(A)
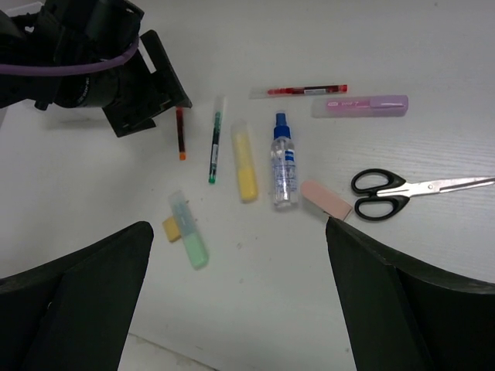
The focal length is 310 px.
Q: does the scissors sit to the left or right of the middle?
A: right
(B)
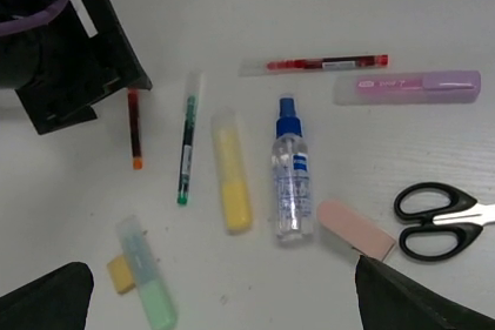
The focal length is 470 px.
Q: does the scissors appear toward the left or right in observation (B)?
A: right
